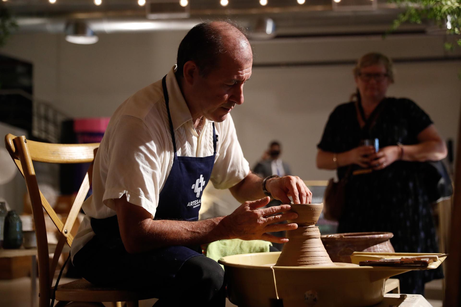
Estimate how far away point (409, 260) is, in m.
1.199
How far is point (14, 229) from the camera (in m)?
2.455
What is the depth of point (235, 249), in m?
1.765
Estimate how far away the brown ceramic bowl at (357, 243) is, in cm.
164.5
